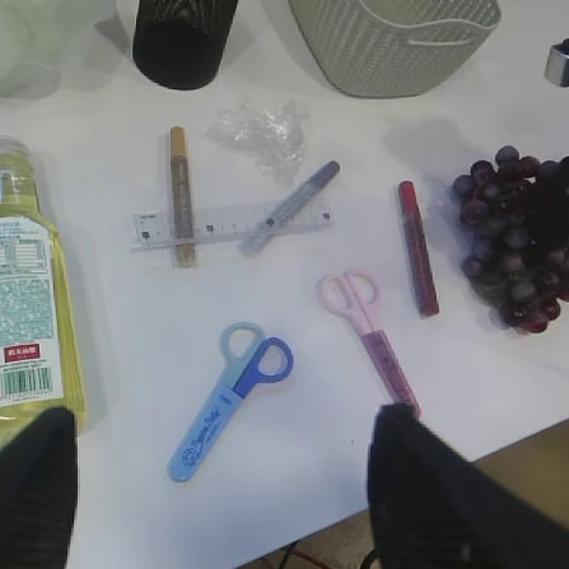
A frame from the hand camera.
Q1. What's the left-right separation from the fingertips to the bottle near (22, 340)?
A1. left 11 centimeters

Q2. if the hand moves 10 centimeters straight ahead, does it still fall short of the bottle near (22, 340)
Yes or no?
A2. yes

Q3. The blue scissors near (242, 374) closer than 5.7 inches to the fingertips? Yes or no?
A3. no

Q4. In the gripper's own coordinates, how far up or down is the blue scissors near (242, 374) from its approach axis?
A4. down 14 centimeters

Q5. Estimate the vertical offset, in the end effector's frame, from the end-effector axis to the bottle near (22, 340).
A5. down 8 centimeters

